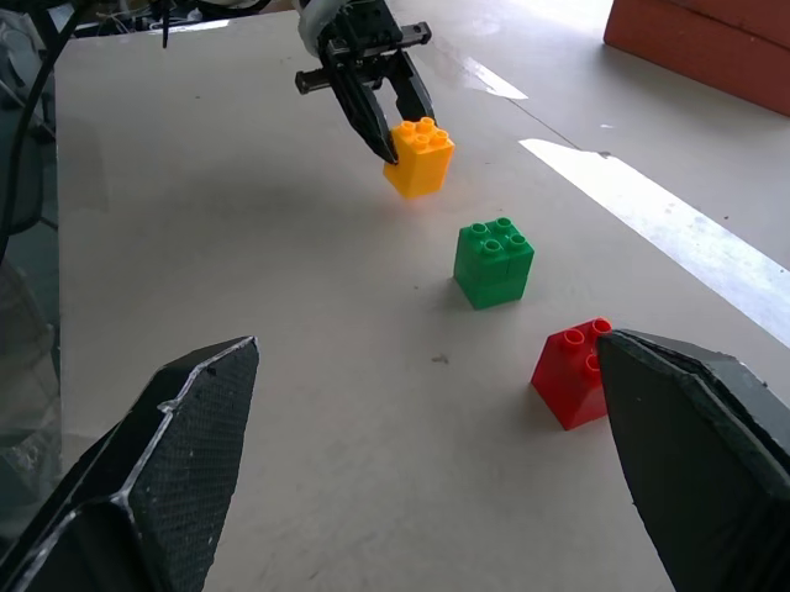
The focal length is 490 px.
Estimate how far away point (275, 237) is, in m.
0.317
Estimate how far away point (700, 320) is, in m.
0.262
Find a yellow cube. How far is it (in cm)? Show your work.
Pixel: (424, 147)
Endpoints: (410, 197), (427, 117)
Apparent size = sqrt((427 - 410)^2 + (197 - 117)^2) = 82 px
True size: about 5.2 cm
Distance from the camera = focal length * true size / apparent size = 490 * 5.2 / 82 = 31.1 cm
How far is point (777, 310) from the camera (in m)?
0.267
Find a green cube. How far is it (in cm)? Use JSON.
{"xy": [495, 255], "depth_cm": 24.7}
